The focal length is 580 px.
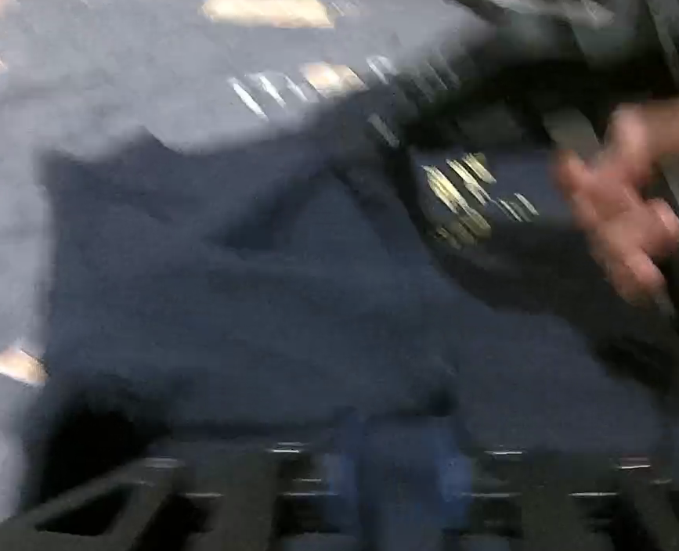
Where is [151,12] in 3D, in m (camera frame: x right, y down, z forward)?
(-0.303, -0.408, 0.820)

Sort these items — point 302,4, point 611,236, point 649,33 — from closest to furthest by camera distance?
1. point 649,33
2. point 611,236
3. point 302,4

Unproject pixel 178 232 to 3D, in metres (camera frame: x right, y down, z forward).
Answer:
(-0.085, -0.022, 0.298)

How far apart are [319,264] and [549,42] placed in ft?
0.506

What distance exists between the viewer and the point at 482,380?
23.9cm

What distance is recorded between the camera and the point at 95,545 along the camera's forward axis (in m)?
0.072

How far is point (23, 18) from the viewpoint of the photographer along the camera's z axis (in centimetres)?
83.4

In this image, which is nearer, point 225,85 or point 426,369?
point 426,369

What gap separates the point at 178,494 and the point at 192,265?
0.640ft

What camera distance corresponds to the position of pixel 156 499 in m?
0.087

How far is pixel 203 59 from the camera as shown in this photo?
0.619 m

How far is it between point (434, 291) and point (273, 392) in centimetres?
10.5

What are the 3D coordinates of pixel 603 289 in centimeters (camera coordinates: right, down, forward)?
(14.3, 0.8, 29.6)

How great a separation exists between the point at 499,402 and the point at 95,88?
1.662 feet

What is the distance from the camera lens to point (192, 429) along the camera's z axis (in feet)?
0.684

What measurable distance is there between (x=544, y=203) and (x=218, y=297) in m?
0.219

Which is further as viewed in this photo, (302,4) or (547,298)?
(302,4)

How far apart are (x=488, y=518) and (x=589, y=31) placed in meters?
0.179

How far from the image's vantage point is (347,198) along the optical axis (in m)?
0.337

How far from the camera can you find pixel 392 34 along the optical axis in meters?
0.753

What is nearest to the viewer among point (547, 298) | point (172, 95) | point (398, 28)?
point (547, 298)

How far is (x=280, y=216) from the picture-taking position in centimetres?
32.2

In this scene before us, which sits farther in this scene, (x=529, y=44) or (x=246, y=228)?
(x=246, y=228)
